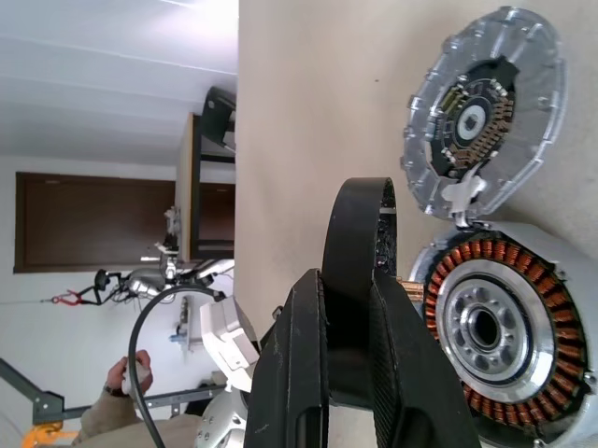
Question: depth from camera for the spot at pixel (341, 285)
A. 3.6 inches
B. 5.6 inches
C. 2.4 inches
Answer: A

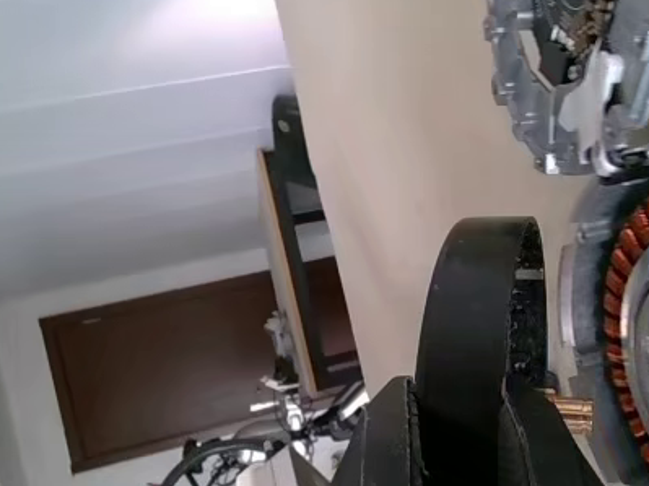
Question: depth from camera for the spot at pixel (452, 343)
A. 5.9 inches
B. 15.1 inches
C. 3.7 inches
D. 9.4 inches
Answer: C

